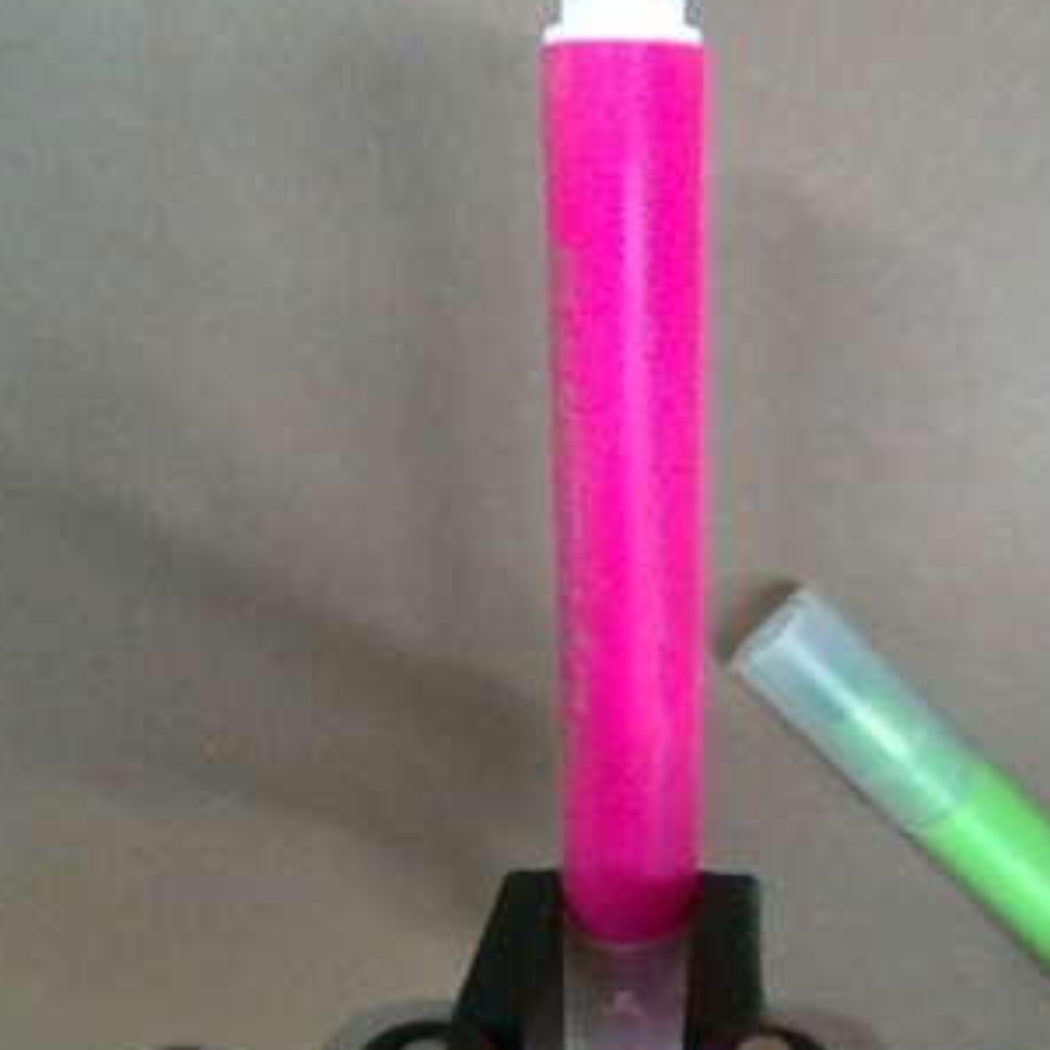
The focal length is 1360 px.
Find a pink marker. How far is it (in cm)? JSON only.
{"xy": [621, 61], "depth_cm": 11.9}
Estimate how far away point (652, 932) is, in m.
0.15
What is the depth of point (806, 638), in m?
0.18
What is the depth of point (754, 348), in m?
0.18
